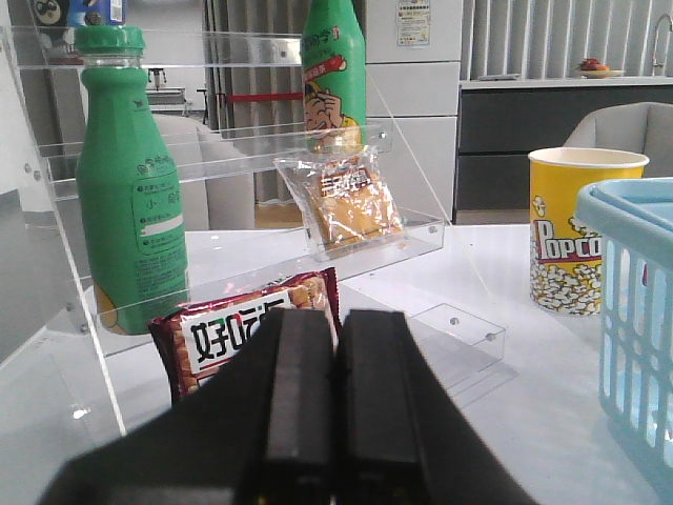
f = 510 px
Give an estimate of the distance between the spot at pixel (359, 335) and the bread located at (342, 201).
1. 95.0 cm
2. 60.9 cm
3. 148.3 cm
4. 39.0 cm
4.
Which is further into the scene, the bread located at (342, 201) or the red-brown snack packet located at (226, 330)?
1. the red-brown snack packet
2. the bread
2.
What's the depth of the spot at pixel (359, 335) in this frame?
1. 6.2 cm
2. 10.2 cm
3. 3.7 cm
2.
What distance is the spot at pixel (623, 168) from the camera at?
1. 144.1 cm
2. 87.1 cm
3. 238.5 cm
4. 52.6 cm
4.
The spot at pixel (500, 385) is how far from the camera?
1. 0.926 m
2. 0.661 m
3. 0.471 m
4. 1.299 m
3.
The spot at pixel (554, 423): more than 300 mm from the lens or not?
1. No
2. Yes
2.
